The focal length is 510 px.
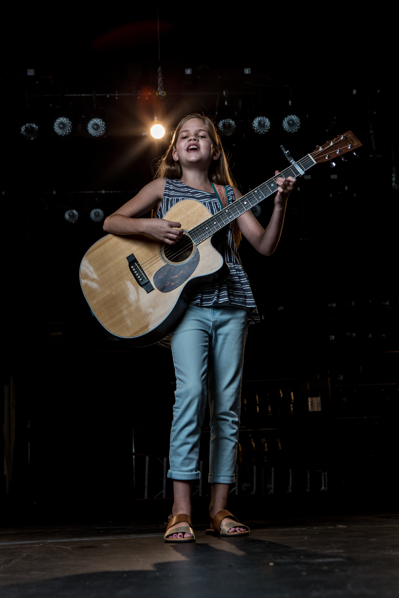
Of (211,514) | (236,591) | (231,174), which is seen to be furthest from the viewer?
(231,174)

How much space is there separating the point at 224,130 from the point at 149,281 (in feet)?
13.7

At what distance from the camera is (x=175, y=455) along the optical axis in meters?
1.47

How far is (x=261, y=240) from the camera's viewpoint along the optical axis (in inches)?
68.4

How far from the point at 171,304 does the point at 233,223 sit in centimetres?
43

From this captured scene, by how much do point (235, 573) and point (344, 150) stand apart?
55.5 inches

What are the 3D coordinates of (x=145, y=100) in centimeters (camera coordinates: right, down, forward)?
(-55, -201, 519)

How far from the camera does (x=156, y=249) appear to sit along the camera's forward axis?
167cm

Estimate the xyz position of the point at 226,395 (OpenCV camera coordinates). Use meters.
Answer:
(0.08, 0.29, 1.56)

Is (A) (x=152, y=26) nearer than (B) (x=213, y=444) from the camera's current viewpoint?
No

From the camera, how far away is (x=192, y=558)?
103cm

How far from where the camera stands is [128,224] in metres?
1.67

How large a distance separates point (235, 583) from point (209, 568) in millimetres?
127

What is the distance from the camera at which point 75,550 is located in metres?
1.20

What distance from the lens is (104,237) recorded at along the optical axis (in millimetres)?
1665

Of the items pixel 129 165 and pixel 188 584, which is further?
pixel 129 165

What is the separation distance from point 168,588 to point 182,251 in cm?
104

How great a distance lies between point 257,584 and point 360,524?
2.65 feet

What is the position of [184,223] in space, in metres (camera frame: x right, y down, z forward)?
(-0.05, -0.24, 1.65)

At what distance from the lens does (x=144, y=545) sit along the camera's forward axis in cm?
125

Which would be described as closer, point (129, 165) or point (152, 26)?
point (152, 26)

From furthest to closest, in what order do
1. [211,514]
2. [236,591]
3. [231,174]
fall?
[231,174]
[211,514]
[236,591]

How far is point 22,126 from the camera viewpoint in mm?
5262
